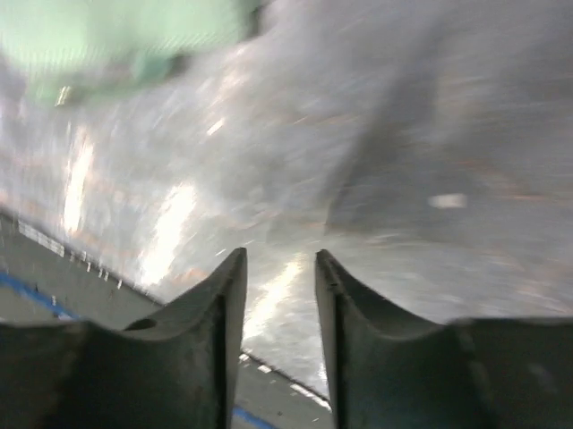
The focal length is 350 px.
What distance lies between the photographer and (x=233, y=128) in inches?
5.84

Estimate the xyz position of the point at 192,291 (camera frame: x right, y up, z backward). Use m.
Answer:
(-0.026, -0.022, -0.099)

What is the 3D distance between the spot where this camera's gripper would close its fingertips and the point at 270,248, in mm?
27

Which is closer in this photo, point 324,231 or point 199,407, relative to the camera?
point 199,407

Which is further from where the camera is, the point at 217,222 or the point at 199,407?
the point at 217,222

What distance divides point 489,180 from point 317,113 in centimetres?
7.1

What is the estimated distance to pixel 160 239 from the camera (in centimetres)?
19.3

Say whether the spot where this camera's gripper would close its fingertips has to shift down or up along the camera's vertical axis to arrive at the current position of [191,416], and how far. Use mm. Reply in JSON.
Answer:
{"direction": "down", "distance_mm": 23}

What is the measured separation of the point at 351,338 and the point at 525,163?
100mm

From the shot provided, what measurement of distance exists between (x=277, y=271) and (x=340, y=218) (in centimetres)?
4.7

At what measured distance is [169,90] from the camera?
0.147m

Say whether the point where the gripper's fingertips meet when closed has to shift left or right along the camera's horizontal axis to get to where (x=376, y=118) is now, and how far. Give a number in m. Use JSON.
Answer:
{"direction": "right", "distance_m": 0.037}

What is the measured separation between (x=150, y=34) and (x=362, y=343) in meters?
0.122

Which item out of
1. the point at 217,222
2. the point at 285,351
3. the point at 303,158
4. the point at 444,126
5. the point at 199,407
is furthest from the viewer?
the point at 285,351

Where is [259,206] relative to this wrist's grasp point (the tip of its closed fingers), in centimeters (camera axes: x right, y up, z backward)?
(-1.0, 2.2, -1.6)

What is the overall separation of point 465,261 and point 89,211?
0.195 metres

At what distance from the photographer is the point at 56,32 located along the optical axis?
13.3 cm

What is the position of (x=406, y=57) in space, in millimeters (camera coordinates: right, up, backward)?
(41, 54, -119)

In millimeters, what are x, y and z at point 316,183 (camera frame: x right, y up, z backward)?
(14, 14, -152)

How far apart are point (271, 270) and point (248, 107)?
84 millimetres

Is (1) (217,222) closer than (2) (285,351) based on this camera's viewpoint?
Yes

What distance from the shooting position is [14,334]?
34 mm

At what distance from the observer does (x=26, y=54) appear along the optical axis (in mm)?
143

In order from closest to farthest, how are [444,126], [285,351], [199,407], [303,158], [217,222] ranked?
1. [199,407]
2. [444,126]
3. [303,158]
4. [217,222]
5. [285,351]

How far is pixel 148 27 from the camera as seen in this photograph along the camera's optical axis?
0.402 feet

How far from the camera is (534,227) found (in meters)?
0.137

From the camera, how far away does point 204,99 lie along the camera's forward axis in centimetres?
14.5
